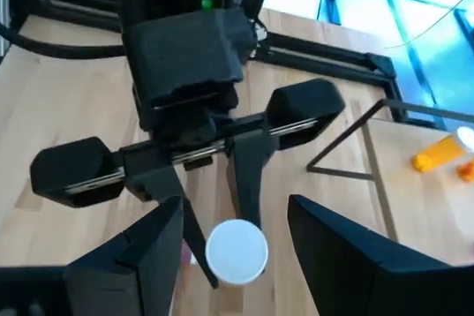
Prompt: A robot reported the yellow bottle located at [463, 143] as the less distant object compared with the white cap located at [237, 244]. Was that report accurate?
Response: No.

Prompt: If a depth image from this camera shows near things brighter, would the white cap located at [237, 244] appear brighter than the yellow bottle located at [463, 143]?
Response: Yes.

Prompt: Cropping away the upper part of the picture bit by bit, which of the white cap located at [237, 244] or the yellow bottle located at [463, 143] is the last to remain?
Response: The white cap.

Prompt: If a finger tracing straight across the picture must touch the white cap located at [237, 244] before the yellow bottle located at [463, 143], does it start from the right or left?
Response: Left.

Prompt: Sweeping a sheet leftward across the whole view, which ends up covered last: the yellow bottle located at [463, 143] or the white cap located at [237, 244]?
Response: The white cap.

